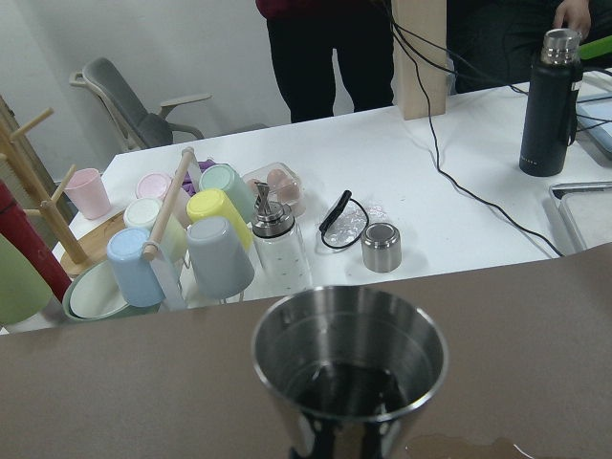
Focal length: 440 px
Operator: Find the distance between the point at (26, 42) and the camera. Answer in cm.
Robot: 204.4
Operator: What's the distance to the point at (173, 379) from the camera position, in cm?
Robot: 43.8
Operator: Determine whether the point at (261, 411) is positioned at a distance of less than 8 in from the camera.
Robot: Nope
